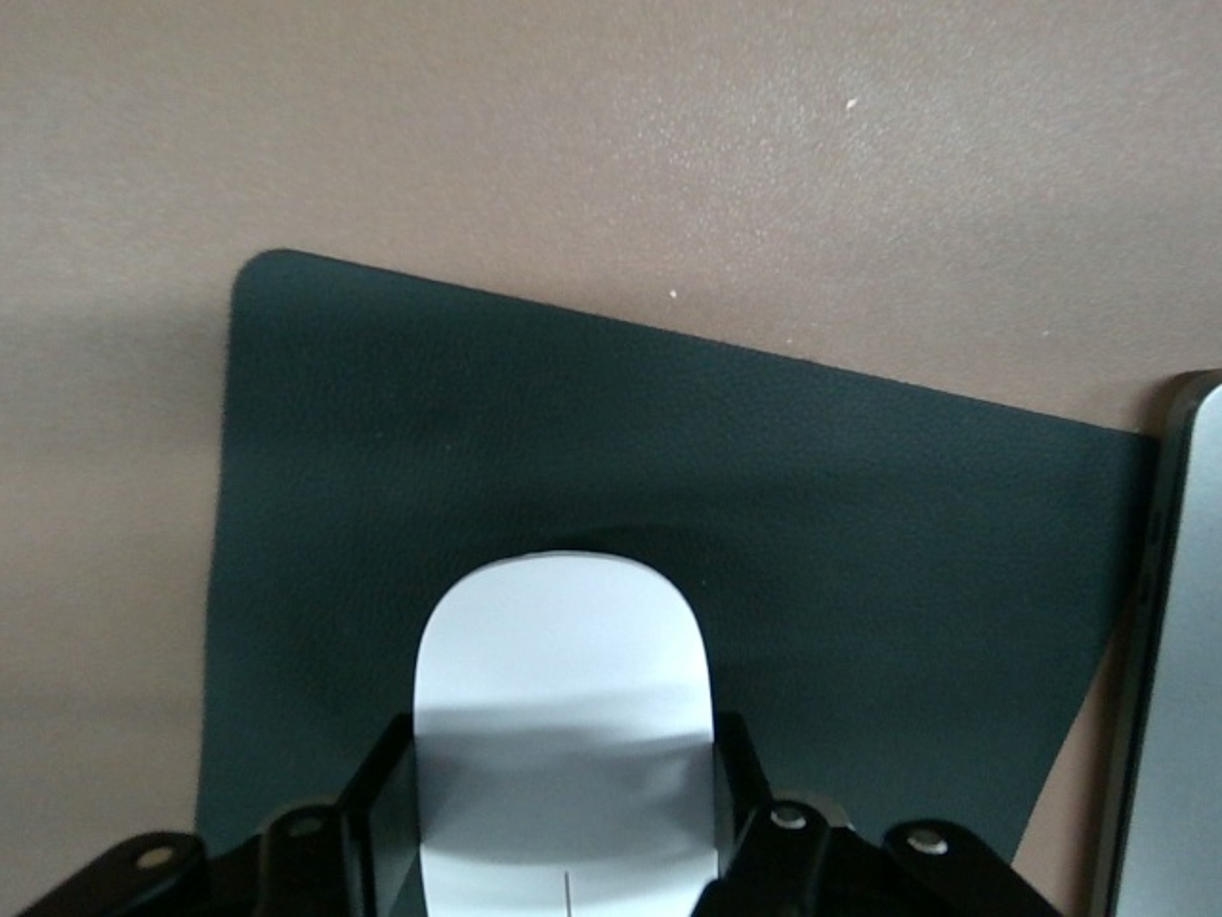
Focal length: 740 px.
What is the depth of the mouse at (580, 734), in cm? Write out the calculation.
Actual span ≈ 5.8 cm
Endpoints: (415, 739), (713, 731)
Span in the image = √((713 − 415)² + (739 − 731)²) = 298 px
Depth = focal length × actual span / span in the image = 740 × 5.8 / 298 = 14.4 cm
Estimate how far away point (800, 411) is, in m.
0.16
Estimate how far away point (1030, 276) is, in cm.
15.4
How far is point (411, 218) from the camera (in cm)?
14.7
